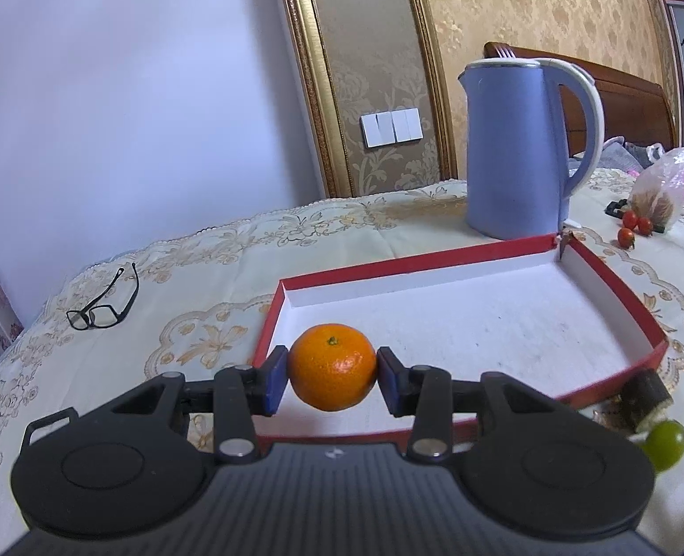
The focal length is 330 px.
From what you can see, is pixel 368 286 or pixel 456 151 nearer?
pixel 368 286

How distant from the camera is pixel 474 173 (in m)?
0.396

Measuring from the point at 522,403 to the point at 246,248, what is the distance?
1.572 feet

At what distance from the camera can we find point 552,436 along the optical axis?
0.056 metres

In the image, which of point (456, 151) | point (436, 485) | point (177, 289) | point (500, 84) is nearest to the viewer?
point (436, 485)

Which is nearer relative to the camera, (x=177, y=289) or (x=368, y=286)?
(x=368, y=286)

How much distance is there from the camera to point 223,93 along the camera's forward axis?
0.750 meters

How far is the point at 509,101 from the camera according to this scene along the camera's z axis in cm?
30.7

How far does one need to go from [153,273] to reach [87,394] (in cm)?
27.4

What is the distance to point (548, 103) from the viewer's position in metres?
0.295

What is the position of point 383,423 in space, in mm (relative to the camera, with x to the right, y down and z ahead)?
(28, 98, 207)

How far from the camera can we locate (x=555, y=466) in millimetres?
47

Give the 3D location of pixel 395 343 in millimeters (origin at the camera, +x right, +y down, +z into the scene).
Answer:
(45, 55, 270)

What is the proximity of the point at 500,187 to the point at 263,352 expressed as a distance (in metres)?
0.330

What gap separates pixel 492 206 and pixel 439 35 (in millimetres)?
769

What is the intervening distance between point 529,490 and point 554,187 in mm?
405

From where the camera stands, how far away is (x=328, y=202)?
0.631 metres

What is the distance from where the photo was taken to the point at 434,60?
2.493 ft

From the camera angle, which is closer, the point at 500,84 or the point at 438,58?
the point at 500,84

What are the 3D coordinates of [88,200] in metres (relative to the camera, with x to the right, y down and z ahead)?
(-0.757, -0.231, 0.752)

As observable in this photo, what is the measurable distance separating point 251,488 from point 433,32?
1.035 metres

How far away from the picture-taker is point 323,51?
68.3cm

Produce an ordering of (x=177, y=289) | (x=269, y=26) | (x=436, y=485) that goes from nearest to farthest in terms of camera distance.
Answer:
(x=436, y=485) < (x=177, y=289) < (x=269, y=26)
